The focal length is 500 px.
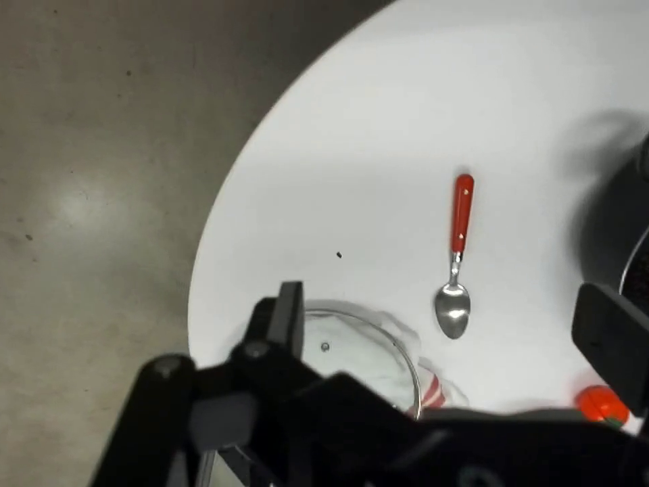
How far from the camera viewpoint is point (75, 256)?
4.436 ft

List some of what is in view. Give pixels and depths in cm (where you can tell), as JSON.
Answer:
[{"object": "glass lid", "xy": [351, 350]}, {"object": "pot", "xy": [617, 216], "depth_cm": 47.0}, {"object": "tomato", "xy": [600, 404], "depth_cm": 61.2}]

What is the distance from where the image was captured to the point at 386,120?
470mm

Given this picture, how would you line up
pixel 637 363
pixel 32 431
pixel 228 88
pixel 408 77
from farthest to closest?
pixel 32 431, pixel 228 88, pixel 408 77, pixel 637 363

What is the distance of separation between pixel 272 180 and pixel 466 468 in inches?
17.15

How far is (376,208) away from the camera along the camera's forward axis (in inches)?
20.05

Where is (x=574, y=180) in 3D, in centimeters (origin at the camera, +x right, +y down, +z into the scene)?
(25.6, -6.4, 49.9)

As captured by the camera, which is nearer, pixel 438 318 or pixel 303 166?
pixel 303 166

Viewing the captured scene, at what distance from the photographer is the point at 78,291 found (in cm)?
140.4

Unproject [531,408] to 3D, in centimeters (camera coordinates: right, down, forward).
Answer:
(27.2, 21.7, 64.3)

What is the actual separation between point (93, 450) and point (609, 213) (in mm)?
1763

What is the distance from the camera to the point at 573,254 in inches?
21.17

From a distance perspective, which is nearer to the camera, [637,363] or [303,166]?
[637,363]

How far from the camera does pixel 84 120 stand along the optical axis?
1176 mm

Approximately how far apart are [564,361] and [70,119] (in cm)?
113.9

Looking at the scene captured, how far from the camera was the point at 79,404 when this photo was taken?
5.253 ft

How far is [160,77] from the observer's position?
3.690 ft

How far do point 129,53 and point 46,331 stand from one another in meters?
0.853
